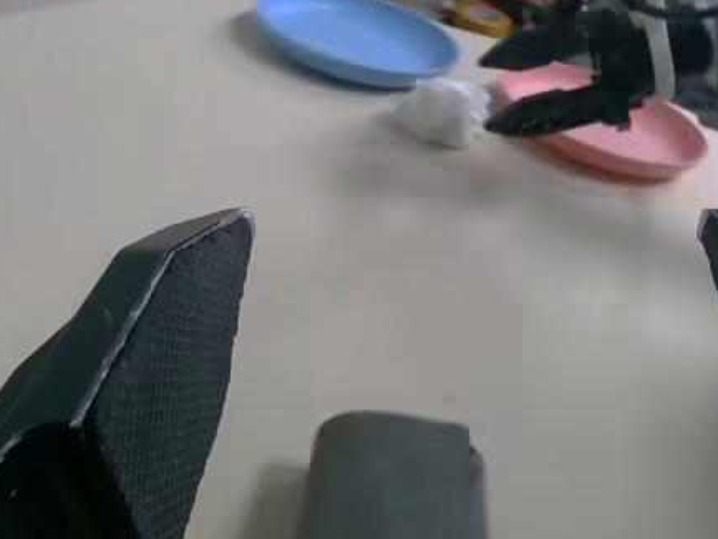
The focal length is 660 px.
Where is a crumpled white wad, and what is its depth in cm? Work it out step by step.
Pixel: (445, 111)
Edge pixels: (433, 143), (449, 79)
Size in the image = √((449 − 433)² + (143 − 79)²) = 66 px
Real size ≈ 5.0 cm
Distance = focal length × real size ÷ size in the image = 660 × 5.0 ÷ 66 = 50.0 cm
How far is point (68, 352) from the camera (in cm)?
6.2
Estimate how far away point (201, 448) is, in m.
0.080
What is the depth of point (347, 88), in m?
0.531
